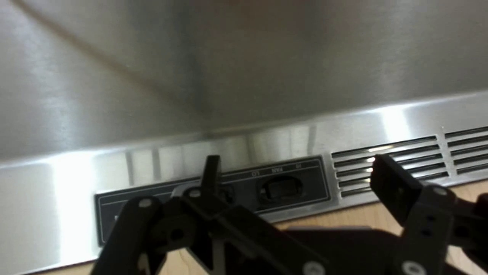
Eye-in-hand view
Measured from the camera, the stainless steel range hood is thirteen centimetres away.
